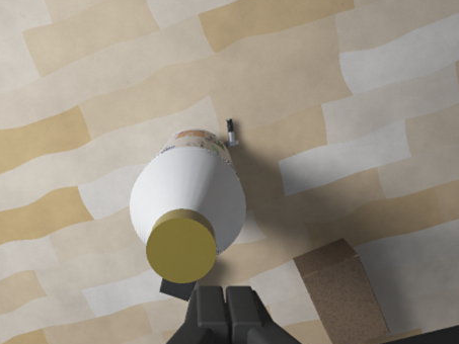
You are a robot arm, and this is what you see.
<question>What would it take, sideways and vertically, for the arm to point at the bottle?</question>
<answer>Just 0.8 cm to the left and 1.7 cm up.</answer>
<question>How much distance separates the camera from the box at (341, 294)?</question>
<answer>That's 33.7 cm.</answer>
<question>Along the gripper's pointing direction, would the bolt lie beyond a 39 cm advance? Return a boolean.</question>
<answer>False</answer>
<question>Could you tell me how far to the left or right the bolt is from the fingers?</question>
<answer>Just about 2.7 cm to the right.</answer>
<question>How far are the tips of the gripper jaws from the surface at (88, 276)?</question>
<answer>Something like 30.1 cm.</answer>
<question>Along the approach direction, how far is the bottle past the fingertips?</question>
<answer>8.3 cm forward.</answer>
